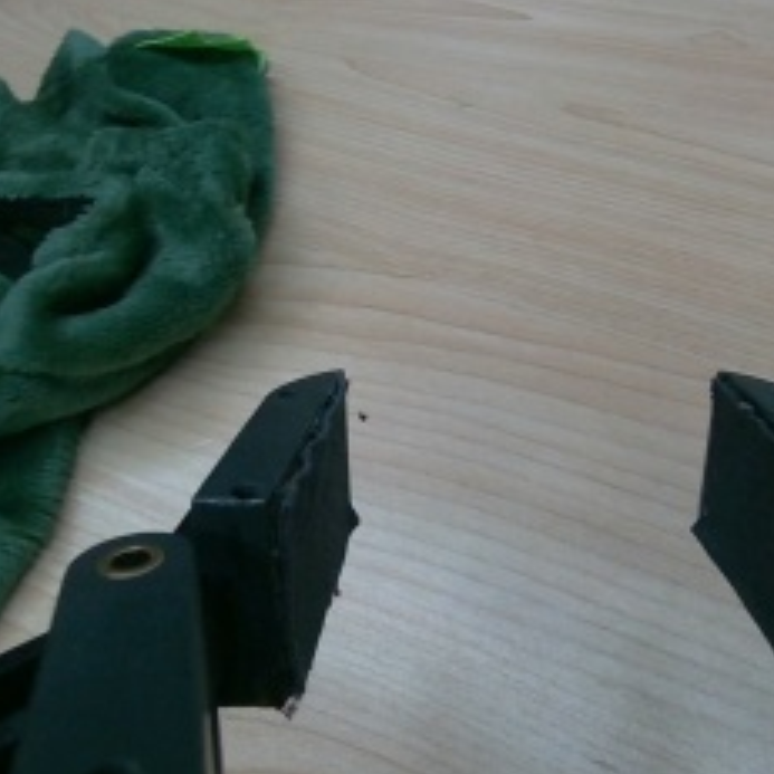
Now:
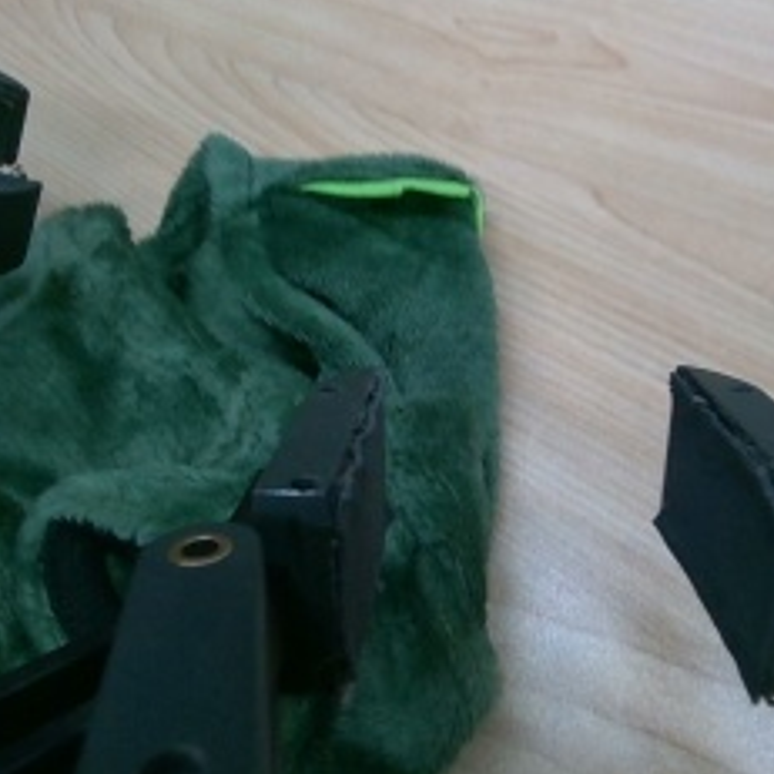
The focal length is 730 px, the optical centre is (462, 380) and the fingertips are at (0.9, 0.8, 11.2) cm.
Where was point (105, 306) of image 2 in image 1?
out of view
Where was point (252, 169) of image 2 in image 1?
[101, 45]
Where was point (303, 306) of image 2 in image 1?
[135, 98]
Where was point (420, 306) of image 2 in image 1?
[216, 98]
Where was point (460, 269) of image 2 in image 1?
[246, 84]
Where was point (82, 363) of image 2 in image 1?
out of view
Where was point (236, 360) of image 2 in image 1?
[87, 132]
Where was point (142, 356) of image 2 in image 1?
[24, 147]
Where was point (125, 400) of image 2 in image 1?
[12, 168]
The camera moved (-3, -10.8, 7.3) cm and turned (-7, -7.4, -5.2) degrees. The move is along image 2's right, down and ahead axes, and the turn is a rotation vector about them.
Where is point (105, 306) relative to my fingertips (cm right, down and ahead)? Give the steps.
In image 1: out of view, so can't triangulate
Depth ≈ 16.6 cm
Right of the camera = (x - centre x) · depth / focal length = (105 - 462) · 16.6 / 730 = -8.1 cm
Down from the camera = (y - centre y) · depth / focal length = (306 - 380) · 16.6 / 730 = -1.7 cm
From the fingertips = (right, down, depth) - fingertips = (-8.1, -1.7, 16.6) - (0.9, 0.8, 11.2) = (-9.0, -2.5, 5.4) cm
Between the fingers? no
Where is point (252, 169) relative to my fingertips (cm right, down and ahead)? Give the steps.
In image 1: (101, 45)
Lens distortion: small
Corrected for the turn = (101, 45) rotated by (7, 7.4, 5.2) degrees = (228, -77)
Disparity in y = -77 - 169 = -246 px
Pixels from centre = -77 - 380 = -457 px
Depth = (focal length · move down - pixels from centre · move ahead) / disparity = (730 · (-10.8) - (-457) · 7.3) / (-246) = (-7884 - (-3336.1)) / (-246) = -4547.9 / (-246) = 18.5 cm
Right of the camera = (x - centre x) · depth / focal length = (252 - 462) · 18.5 / 730 = -5.3 cm
Down from the camera = (y - centre y) · depth / focal length = (169 - 380) · 18.5 / 730 = -5.3 cm
From the fingertips = (right, down, depth) - fingertips = (-5.3, -5.3, 18.5) - (0.9, 0.8, 11.2) = (-6.2, -6.1, 7.3) cm
Between the fingers? no
